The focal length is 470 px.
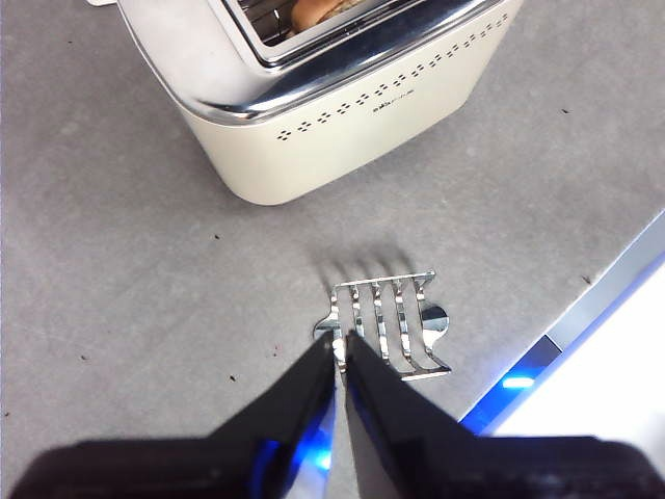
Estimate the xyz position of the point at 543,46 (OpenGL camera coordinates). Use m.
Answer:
(0.202, 0.202, -0.470)

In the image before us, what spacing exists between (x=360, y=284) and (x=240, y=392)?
13.6 cm

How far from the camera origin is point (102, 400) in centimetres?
39.0

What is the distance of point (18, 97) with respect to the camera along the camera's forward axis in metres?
0.441

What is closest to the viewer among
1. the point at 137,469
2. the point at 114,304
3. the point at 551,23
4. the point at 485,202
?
the point at 137,469

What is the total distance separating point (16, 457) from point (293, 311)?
9.85 inches

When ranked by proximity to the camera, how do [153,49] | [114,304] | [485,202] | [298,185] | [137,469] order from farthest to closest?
1. [485,202]
2. [114,304]
3. [298,185]
4. [153,49]
5. [137,469]

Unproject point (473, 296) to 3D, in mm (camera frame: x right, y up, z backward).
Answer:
(118, -41, -419)

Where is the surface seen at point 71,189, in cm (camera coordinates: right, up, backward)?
(-24.1, 5.4, -42.5)

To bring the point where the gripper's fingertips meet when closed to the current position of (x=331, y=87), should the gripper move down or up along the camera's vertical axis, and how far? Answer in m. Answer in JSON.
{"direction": "up", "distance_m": 0.116}

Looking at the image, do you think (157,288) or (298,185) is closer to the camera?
(298,185)

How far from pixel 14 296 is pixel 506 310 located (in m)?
0.426

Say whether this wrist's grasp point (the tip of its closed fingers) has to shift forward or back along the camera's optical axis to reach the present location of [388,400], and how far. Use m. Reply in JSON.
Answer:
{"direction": "back", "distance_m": 0.043}

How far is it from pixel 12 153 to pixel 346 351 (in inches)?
17.66

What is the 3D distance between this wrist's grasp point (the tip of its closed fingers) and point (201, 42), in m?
0.199

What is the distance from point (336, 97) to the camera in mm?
270

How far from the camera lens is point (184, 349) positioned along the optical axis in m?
0.401

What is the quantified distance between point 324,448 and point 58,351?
37.4cm

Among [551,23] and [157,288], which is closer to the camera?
[157,288]

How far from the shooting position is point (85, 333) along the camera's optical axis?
0.400 meters

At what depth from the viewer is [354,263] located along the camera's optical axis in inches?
16.58

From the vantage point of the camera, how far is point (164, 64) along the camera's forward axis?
0.253 meters

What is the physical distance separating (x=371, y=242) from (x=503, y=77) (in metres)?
0.211

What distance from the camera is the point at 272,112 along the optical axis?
0.839 ft

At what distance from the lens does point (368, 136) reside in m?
0.358

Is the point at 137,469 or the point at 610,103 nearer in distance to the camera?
the point at 137,469

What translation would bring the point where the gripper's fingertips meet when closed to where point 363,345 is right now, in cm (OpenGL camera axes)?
(0.6, 0.3, 1.5)
